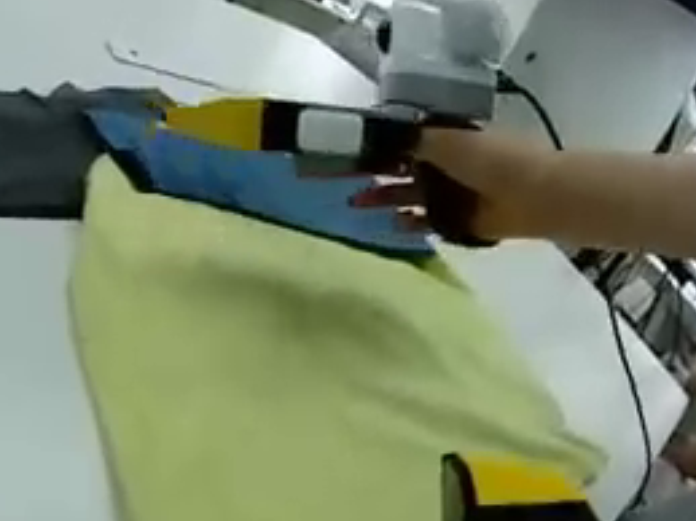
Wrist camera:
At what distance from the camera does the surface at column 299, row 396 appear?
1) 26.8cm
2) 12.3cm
1)
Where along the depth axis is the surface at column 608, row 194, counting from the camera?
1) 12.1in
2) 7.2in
1)
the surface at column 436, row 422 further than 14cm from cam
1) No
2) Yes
2)
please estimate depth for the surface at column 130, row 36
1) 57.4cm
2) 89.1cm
1)
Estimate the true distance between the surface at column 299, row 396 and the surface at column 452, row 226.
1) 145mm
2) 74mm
1)
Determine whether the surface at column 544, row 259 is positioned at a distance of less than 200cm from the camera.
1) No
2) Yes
2)
